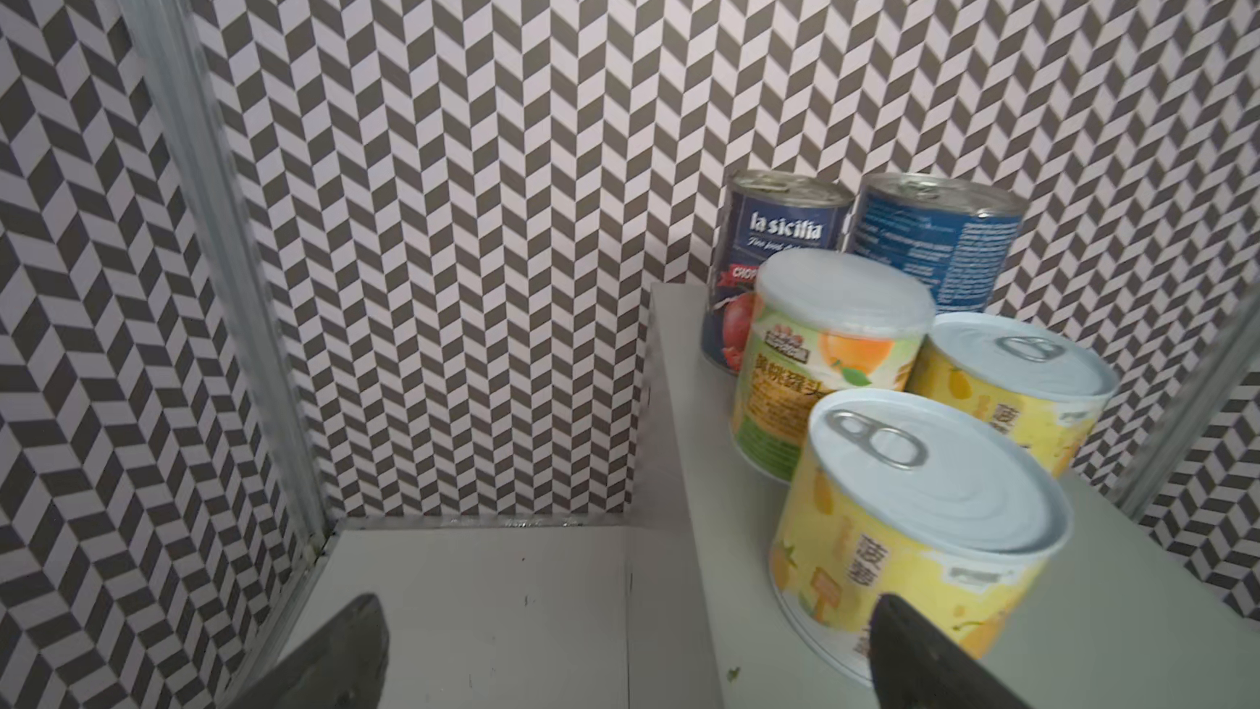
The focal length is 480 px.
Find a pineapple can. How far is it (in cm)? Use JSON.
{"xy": [880, 528], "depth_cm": 14.3}
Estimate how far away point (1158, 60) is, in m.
0.488
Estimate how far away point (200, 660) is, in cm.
47.2
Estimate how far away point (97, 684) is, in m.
0.372
